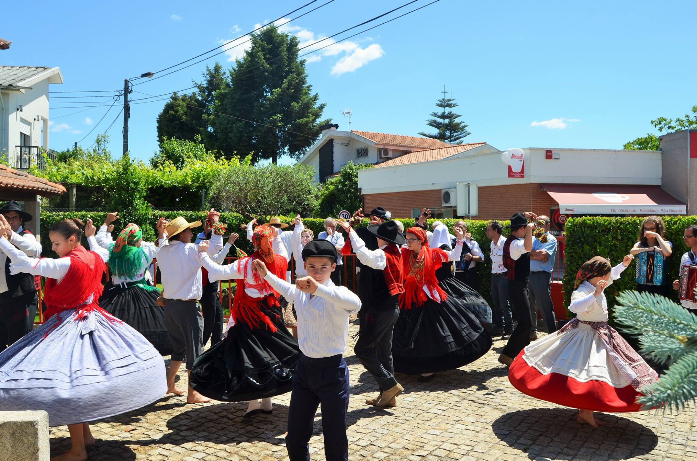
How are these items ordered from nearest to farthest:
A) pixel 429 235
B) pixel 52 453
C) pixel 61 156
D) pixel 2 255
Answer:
1. pixel 52 453
2. pixel 2 255
3. pixel 429 235
4. pixel 61 156

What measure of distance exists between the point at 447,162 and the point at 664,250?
61.4ft

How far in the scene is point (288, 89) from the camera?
48007 mm

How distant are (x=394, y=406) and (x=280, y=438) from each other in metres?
1.42

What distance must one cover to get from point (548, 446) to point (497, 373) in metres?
2.36

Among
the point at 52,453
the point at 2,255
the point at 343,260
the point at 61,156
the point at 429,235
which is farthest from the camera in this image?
the point at 61,156

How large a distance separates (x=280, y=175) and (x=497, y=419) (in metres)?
20.7

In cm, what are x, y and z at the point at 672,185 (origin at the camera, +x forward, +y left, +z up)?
(2281, -1322, 182)

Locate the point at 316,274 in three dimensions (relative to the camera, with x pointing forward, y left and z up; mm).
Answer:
(3813, 220, -302)

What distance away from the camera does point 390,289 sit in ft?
18.5

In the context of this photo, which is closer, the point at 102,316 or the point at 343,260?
the point at 102,316

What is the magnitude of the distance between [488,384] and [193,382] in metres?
3.48

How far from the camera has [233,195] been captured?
22634 millimetres

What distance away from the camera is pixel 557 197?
21255 millimetres

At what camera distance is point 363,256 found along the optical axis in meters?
5.28

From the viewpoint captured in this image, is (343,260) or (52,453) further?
(343,260)

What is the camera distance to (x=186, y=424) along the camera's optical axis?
5361 mm

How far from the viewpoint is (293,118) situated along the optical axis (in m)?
48.0

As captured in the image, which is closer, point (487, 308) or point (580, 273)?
point (580, 273)

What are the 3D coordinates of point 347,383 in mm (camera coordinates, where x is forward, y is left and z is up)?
(3855, 7, -1053)

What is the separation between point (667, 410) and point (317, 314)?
2544mm

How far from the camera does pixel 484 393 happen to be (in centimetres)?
634

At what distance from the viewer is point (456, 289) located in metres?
7.37
